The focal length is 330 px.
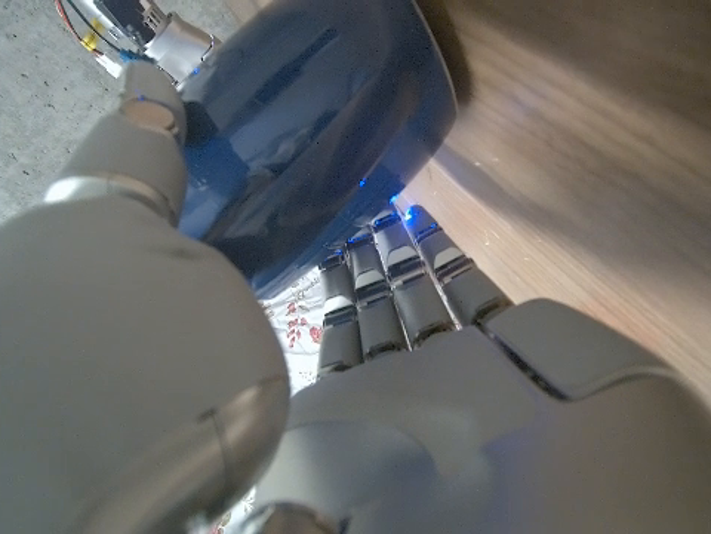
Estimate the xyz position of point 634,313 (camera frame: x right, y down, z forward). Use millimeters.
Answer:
(108, 17, 121)

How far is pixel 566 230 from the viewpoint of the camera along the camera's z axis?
0.127 m

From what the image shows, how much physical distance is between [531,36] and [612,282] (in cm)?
8.8

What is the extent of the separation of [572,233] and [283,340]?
2.373ft

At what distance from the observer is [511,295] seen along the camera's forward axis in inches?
9.84

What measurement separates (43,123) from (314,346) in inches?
28.44

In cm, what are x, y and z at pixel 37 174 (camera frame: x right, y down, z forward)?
(-72.1, -19.3, 80.1)

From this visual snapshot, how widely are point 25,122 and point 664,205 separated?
1.037 metres

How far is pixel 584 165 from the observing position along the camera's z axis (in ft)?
0.321

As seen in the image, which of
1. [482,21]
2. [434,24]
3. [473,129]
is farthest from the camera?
[473,129]

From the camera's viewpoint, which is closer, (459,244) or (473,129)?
(473,129)

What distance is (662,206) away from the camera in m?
0.082

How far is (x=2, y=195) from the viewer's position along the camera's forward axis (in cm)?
79.6

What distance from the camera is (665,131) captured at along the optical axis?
7.0cm

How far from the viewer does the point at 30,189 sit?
0.814 metres

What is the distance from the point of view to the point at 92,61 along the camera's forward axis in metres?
0.723

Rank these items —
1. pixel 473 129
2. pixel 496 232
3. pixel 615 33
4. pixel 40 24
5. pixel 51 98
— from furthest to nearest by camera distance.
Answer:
pixel 51 98, pixel 40 24, pixel 496 232, pixel 473 129, pixel 615 33

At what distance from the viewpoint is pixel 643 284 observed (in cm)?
10.7

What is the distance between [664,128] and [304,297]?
2.510ft

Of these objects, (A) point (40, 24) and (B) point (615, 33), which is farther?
(A) point (40, 24)

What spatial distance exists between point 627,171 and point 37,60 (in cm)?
97.0

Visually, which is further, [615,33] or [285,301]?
[285,301]

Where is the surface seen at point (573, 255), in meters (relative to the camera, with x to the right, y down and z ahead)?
(0.092, -0.004, 0.134)
